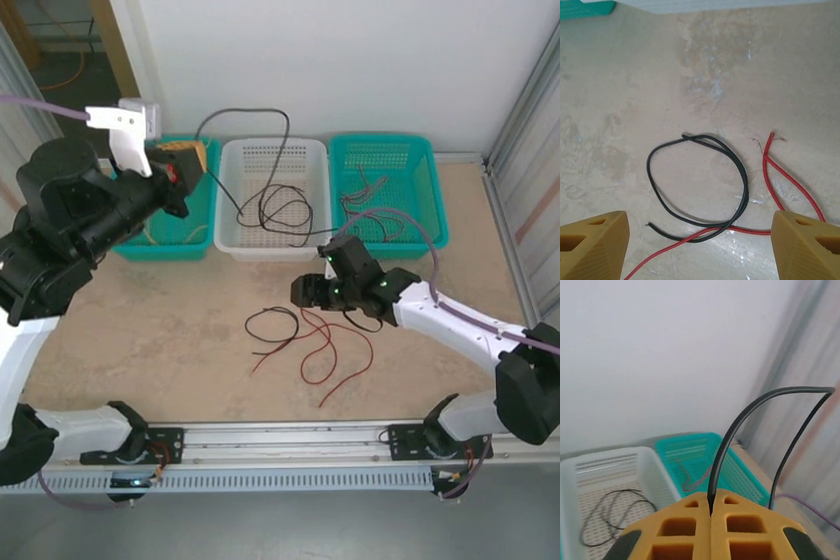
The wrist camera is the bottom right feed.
The white basket located at (567, 479) appears at a camera distance of 23.6 inches.
From the viewpoint of this photo, point (823, 365) is 29.4 inches away.
From where the picture was taken, point (750, 371) is about 35.6 inches away.
Between the white basket located at (567, 479) and point (823, 365), the distance is 33.3 inches.
The estimated distance from point (637, 339) to point (672, 512) is 24.2 inches.
Seen from the camera, of point (672, 512) and point (560, 436) the further one is point (560, 436).
distance from point (750, 371) to point (560, 436) is roughly 27.4 inches
